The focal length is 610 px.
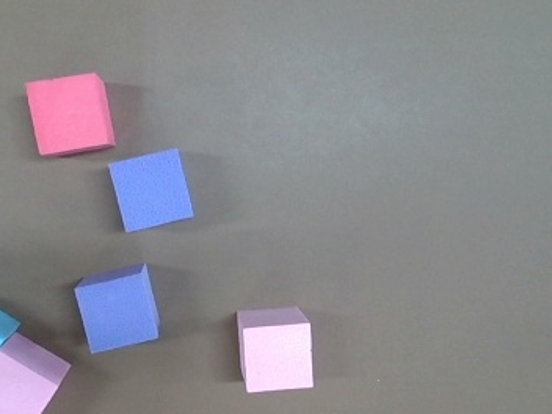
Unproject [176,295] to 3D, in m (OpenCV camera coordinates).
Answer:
(-0.097, 0.086, 0.581)

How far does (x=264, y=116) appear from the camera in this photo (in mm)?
580

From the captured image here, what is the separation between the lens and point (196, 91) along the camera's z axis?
1.869 feet

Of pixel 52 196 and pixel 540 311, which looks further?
pixel 540 311

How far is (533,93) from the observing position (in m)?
0.613

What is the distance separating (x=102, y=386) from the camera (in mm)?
576

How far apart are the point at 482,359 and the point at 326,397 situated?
163 mm

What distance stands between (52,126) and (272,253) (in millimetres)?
233

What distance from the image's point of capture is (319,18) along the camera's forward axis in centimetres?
58.0

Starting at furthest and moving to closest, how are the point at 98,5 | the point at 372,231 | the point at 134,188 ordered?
1. the point at 372,231
2. the point at 98,5
3. the point at 134,188

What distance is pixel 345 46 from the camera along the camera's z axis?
585mm

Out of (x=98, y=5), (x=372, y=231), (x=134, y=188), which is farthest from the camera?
(x=372, y=231)

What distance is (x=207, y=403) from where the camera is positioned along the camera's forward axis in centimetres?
59.1

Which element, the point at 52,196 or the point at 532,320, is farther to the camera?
the point at 532,320

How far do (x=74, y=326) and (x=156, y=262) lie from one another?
4.02 inches

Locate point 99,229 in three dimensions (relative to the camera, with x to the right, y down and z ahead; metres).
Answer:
(-0.169, 0.022, 0.567)

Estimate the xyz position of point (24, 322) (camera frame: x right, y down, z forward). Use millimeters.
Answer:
(-244, 112, 562)

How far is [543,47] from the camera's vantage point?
0.611 m

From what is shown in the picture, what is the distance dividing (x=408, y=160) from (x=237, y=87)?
0.178 meters

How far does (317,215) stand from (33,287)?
0.282 metres

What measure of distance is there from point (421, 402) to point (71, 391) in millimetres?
353

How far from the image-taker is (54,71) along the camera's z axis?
1.806 feet

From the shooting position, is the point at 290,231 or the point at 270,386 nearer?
the point at 270,386
